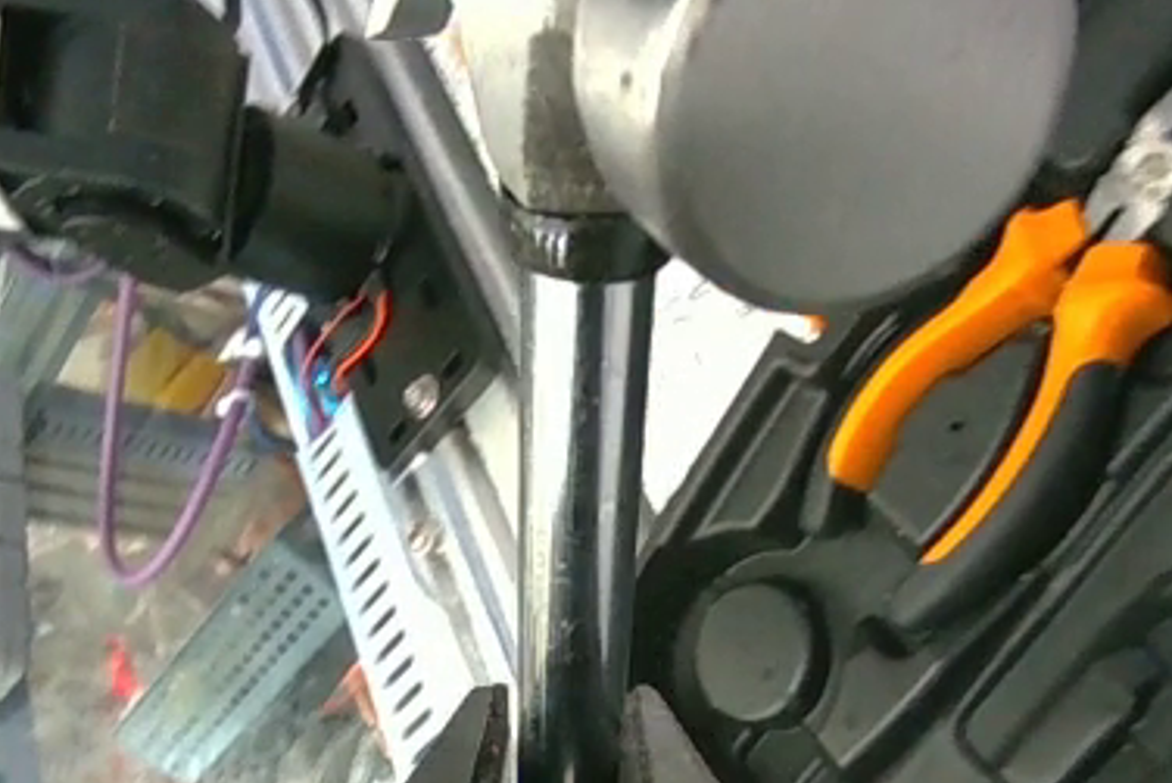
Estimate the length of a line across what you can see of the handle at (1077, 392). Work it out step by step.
Physical span ≈ 8.4 cm
Edge pixels: (958, 611), (1155, 250)
Span in the image = √((1155 - 958)² + (611 - 250)²) = 411 px
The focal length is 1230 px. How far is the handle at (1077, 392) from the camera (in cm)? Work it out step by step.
Distance = focal length × physical span / span in the image = 1230 × 8.4 / 411 = 25.1 cm
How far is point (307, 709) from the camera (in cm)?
47.7
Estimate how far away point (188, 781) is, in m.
0.54
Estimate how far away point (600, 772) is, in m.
0.12
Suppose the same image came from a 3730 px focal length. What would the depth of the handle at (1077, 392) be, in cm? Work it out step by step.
Distance = focal length × physical span / span in the image = 3730 × 8.4 / 411 = 76.2 cm
